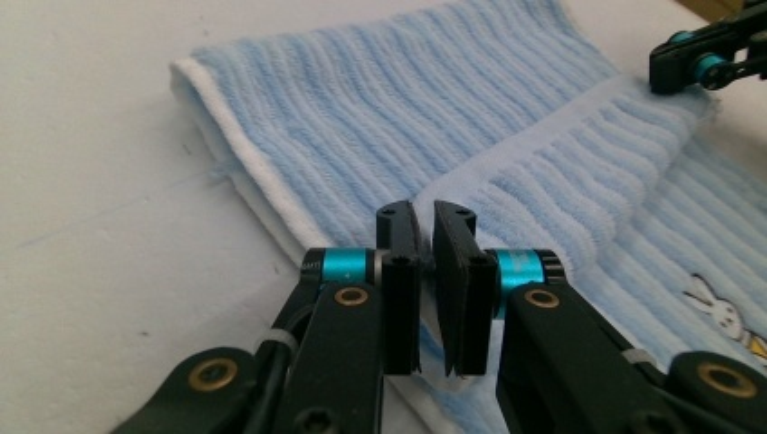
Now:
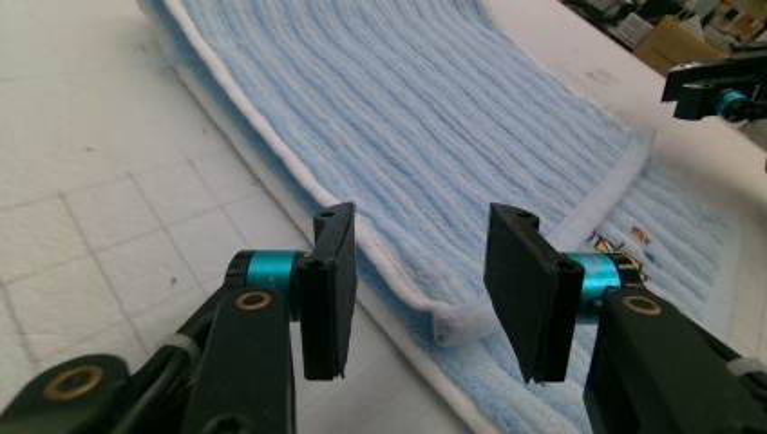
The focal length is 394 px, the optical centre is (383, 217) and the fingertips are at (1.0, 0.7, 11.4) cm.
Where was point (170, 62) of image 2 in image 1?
[225, 171]
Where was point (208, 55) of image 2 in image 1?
[248, 154]
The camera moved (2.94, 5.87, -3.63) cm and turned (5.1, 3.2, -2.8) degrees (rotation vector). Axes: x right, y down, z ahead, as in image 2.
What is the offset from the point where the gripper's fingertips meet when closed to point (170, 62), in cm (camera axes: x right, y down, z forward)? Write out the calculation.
Same point in image 1: (225, 171)
Lens distortion: small
With the camera's turn undone = (225, 171) rotated by (-5.1, -3.2, 2.8) degrees = (202, 197)
Disparity in y = 197 − 62 = 135 px
Pixels from centre = 197 − 217 = -20 px
Depth = (focal length × move down − pixels from centre × move ahead) / disparity = (394 × 5.87 − (-20) × (-3.63)) / 135 = (2312.78 − 72.6) / 135 = 2240.18 / 135 = 16.6 cm
Right of the camera = (x − centre x) × depth / focal length = (170 − 383) × 16.6 / 394 = -9.0 cm
Down from the camera = (y − centre y) × depth / focal length = (62 − 217) × 16.6 / 394 = -6.5 cm
From the fingertips = (right, down, depth) − fingertips = (-9.0, -6.5, 16.6) − (1.0, 0.7, 11.4) = (-10.0, -7.2, 5.2) cm
Would closing now pinch that exact spot? no
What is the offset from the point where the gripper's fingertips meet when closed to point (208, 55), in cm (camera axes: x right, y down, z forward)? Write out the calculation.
Same point in image 1: (248, 154)
Lens distortion: small
With the camera's turn undone = (248, 154) rotated by (-5.1, -3.2, 2.8) degrees = (227, 182)
Disparity in y = 182 − 55 = 127 px
Pixels from centre = 182 − 217 = -35 px
Depth = (focal length × move down − pixels from centre × move ahead) / disparity = (394 × 5.87 − (-35) × (-3.63)) / 127 = (2312.78 − 127.05) / 127 = 2185.73 / 127 = 17.2 cm
Right of the camera = (x − centre x) × depth / focal length = (208 − 383) × 17.2 / 394 = -7.6 cm
Down from the camera = (y − centre y) × depth / focal length = (55 − 217) × 17.2 / 394 = -7.1 cm
From the fingertips = (right, down, depth) − fingertips = (-7.6, -7.1, 17.2) − (1.0, 0.7, 11.4) = (-8.6, -7.8, 5.8) cm
Would closing now pinch that exact spot? no
